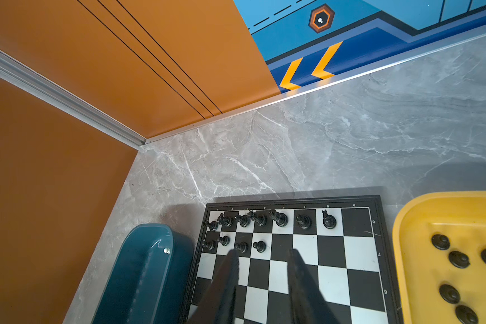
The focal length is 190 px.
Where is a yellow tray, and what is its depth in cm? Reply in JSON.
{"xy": [483, 219], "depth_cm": 20.2}
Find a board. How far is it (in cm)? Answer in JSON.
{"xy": [345, 253], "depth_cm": 24.4}
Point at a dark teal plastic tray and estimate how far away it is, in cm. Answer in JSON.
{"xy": [144, 290], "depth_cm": 39.5}
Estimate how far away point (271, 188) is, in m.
0.37
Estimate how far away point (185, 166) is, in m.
0.53
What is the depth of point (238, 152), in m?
0.45
